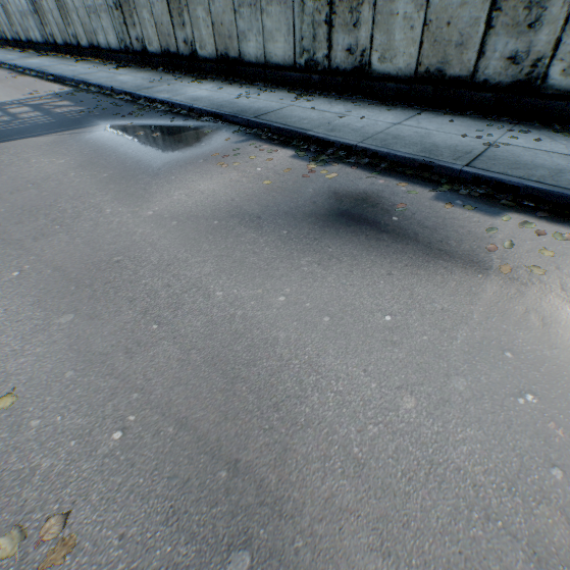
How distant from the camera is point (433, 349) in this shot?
267cm

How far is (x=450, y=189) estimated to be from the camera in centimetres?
473

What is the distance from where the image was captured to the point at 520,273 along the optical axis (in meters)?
3.28

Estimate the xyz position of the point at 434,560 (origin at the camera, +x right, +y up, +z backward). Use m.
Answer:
(0.78, -1.42, -1.71)

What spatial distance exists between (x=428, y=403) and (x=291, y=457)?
3.42 feet

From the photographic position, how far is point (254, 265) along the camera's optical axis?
143 inches

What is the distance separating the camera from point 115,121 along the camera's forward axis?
27.9ft

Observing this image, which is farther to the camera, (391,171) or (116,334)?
(391,171)

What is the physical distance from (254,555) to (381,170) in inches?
205

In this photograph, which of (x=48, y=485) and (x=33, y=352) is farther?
(x=33, y=352)

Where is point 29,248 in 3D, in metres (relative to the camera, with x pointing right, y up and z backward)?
(-3.21, 0.47, -4.16)

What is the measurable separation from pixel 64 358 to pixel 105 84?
12.8m

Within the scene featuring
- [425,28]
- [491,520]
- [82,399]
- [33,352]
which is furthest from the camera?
[425,28]

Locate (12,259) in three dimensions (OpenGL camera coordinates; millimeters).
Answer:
(-3274, 315, -3993)

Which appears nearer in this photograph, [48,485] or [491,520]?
[491,520]

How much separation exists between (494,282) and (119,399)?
351cm

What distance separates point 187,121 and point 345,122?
406 cm

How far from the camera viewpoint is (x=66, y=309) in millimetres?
3283

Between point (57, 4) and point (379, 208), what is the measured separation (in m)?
23.1

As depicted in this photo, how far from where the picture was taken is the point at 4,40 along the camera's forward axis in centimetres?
2660

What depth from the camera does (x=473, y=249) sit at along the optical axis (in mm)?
3628

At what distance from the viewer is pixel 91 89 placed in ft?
39.9

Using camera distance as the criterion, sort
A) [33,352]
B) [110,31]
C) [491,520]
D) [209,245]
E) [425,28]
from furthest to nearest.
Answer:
[110,31], [425,28], [209,245], [33,352], [491,520]
